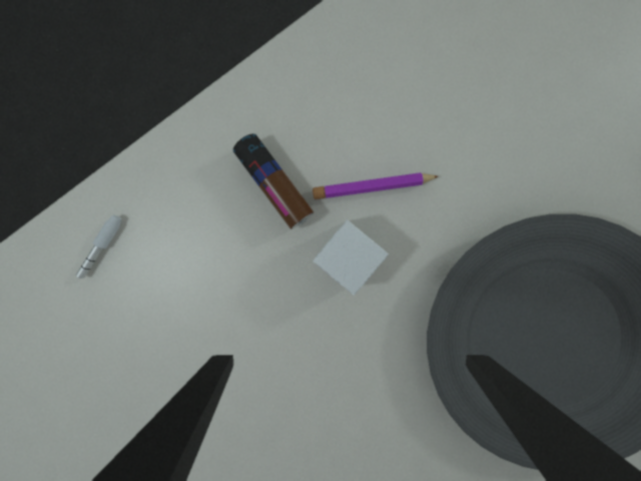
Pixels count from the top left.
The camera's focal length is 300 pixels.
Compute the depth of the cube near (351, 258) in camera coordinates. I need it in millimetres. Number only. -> 192
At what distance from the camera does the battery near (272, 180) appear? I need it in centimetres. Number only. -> 21
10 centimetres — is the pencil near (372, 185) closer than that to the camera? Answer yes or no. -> No
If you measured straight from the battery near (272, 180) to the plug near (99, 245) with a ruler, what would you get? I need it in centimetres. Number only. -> 14
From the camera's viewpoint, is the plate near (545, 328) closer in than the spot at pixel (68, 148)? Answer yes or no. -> Yes
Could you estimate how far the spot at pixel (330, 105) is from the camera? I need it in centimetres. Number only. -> 22
